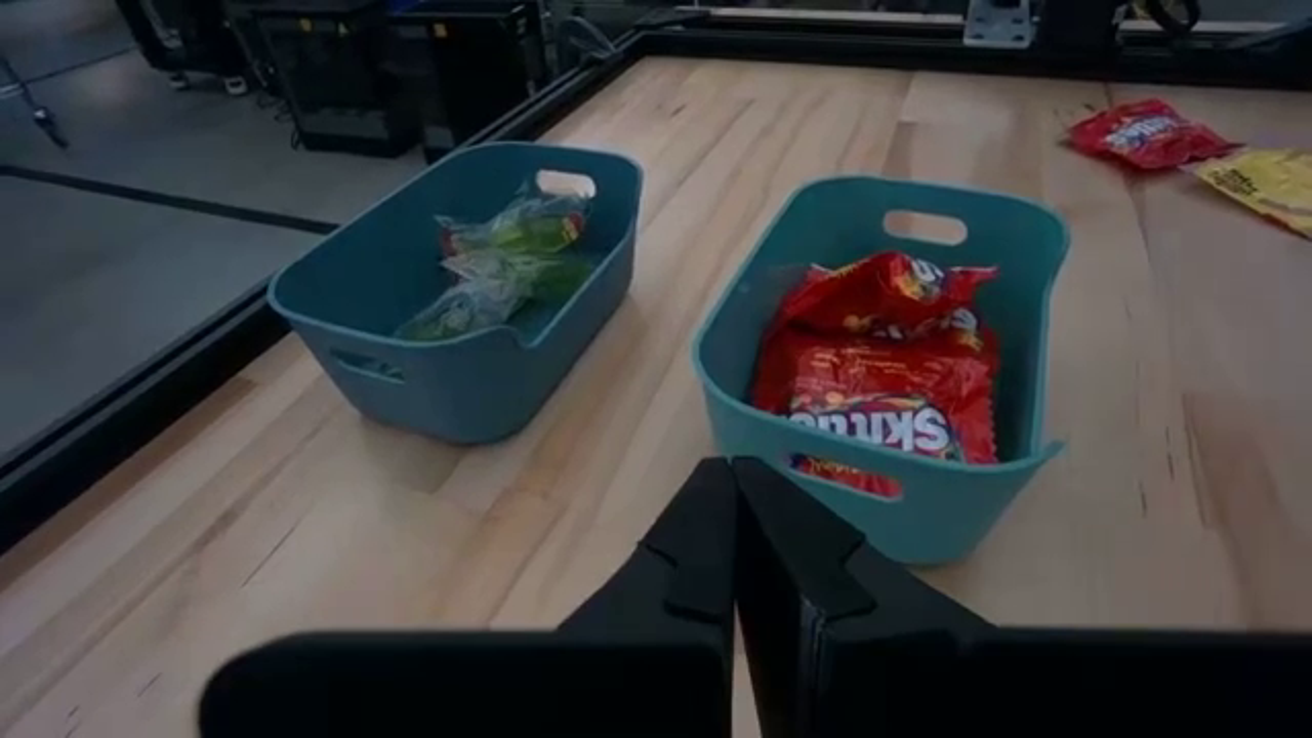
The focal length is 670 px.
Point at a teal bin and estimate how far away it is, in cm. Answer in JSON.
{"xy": [458, 388], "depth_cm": 22.8}
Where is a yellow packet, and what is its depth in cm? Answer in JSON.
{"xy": [1259, 175], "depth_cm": 37.1}
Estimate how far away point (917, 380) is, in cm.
22.0
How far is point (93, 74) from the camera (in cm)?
373.1
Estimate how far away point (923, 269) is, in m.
0.226
